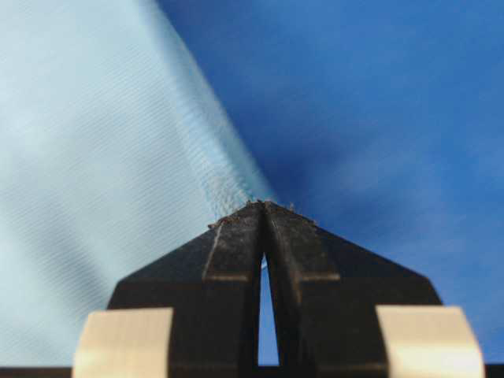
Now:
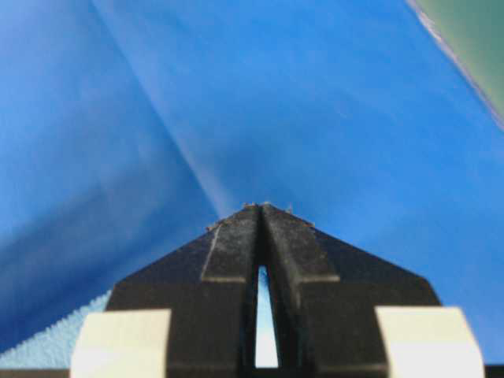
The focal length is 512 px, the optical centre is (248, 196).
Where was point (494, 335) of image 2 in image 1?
out of view
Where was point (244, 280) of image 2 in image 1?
on the gripper
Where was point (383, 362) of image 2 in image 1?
on the gripper
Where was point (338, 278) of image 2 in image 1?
on the gripper
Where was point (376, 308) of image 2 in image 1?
on the gripper
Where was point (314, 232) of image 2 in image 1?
on the gripper
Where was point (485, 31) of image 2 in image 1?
out of view
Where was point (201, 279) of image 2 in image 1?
on the gripper
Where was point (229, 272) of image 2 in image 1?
on the gripper
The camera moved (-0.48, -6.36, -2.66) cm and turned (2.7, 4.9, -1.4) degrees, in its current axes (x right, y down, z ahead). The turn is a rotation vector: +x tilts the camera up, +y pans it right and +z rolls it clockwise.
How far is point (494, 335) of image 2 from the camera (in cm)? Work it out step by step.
Match in image 1: out of view, so can't triangulate
Depth: about 26.5 cm
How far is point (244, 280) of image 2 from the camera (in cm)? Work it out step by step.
Match in image 1: it moves with the camera, so can't triangulate
Depth: about 9.2 cm
